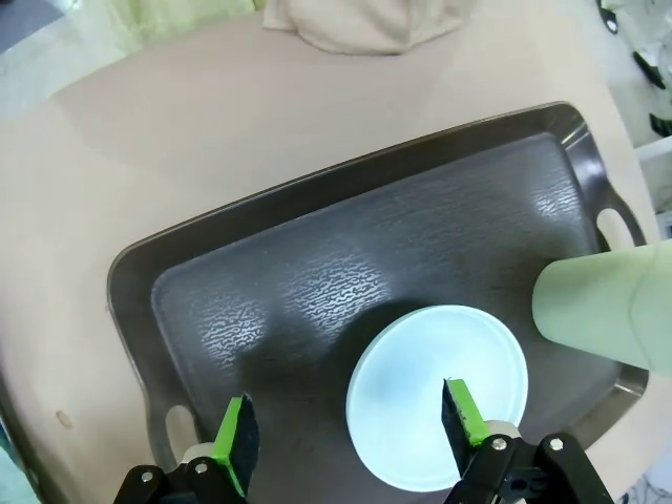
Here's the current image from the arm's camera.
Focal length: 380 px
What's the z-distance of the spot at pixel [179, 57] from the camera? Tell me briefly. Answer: 9.0 in, roughly.
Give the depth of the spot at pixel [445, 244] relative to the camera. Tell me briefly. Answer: About 10.4 in from the camera.
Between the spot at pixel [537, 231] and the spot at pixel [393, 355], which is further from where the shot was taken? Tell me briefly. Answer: It would be the spot at pixel [537, 231].
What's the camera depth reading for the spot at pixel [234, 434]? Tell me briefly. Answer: That's 4.2 in.
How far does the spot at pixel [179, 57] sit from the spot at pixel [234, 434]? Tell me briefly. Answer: Roughly 9.6 in.
